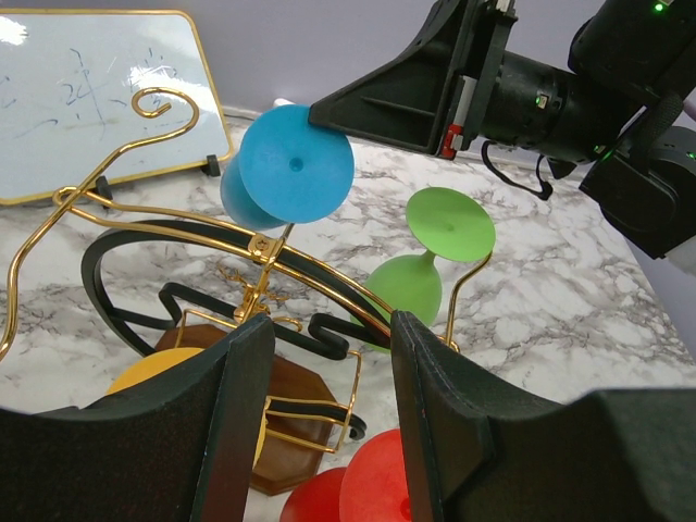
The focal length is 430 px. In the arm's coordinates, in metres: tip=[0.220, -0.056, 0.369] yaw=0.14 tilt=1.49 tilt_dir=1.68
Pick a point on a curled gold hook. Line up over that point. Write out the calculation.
Curled gold hook: pixel (13, 272)
Going straight down, the gripper lands at: (229, 478)
Error right in the image ≈ -0.145 m
Error up in the image ≈ 0.055 m
Image right, in the arm's axes = (cos(yaw), sin(yaw)) = (cos(0.14), sin(0.14)) = (0.990, 0.140)
Image up, in the arm's axes = (-sin(yaw), cos(yaw)) = (-0.140, 0.990)
Move = error right × image right + error up × image up = -0.145 × (0.990, 0.140) + 0.055 × (-0.140, 0.990) = (-0.151, 0.034) m
Target = tip + move = (0.220, -0.056) + (-0.151, 0.034) = (0.069, -0.022) m
Distance to move = √((-0.151)² + 0.034²) = 0.155 m
Lined up before the move (within 0.02 m)? 0.155 ≥ 0.02, so no
